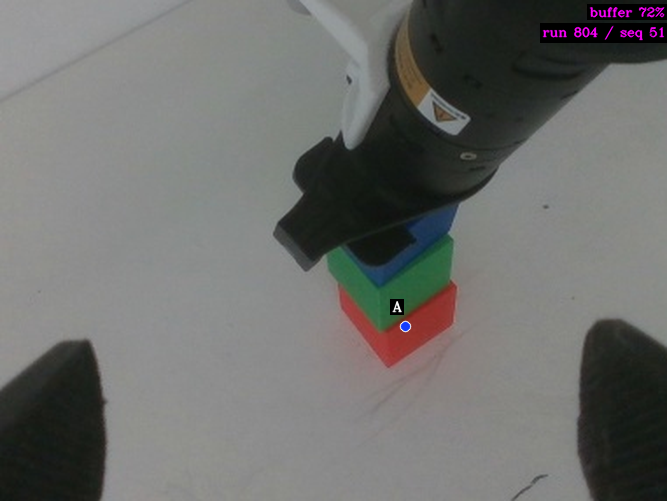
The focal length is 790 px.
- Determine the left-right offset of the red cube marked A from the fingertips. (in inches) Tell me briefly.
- Should be 1.7 inches to the right.
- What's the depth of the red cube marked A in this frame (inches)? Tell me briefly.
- 17.5 inches or so.
